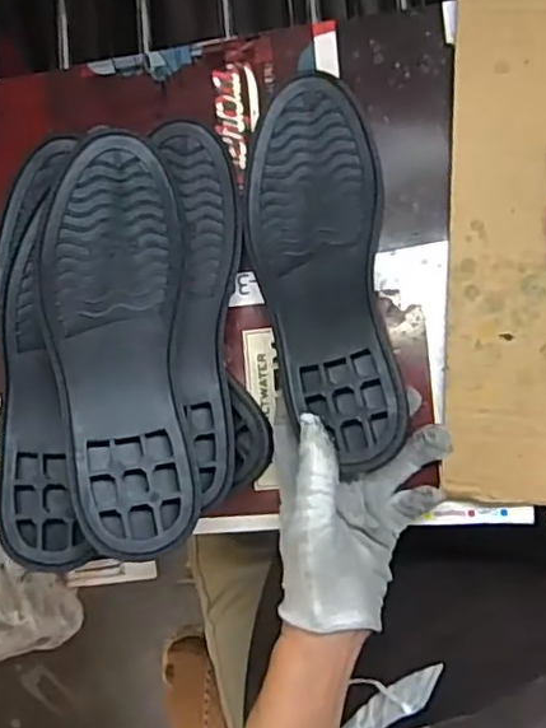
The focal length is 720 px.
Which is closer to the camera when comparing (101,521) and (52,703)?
(101,521)

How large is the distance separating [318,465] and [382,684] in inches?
5.97

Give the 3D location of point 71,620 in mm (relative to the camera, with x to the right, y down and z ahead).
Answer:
(-323, 411, 1153)

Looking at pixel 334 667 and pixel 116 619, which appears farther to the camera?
pixel 116 619

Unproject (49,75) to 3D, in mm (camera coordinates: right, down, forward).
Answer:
(-158, -204, 501)

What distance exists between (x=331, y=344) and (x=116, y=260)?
139mm

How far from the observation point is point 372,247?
445mm

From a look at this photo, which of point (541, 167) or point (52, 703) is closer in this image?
point (541, 167)

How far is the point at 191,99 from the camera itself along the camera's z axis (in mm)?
488

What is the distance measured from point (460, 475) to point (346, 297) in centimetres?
12.6

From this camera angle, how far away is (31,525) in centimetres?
41.4

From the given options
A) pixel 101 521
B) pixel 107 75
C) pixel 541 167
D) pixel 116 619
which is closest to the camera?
pixel 101 521

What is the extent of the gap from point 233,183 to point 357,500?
0.216 m

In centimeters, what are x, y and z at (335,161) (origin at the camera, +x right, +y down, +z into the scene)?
(4.0, -13.0, 46.3)

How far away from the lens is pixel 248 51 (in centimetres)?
48.4

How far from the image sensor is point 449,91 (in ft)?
1.494

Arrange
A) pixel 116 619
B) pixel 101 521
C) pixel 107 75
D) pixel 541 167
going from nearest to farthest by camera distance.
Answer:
pixel 101 521, pixel 541 167, pixel 107 75, pixel 116 619

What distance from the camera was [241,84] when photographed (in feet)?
1.586

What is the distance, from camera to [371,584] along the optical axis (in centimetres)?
43.0

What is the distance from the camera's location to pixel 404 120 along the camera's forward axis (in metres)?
0.461

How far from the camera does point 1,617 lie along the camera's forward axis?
1079mm

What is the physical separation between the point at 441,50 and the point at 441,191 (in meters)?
0.094

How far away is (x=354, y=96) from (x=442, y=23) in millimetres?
75
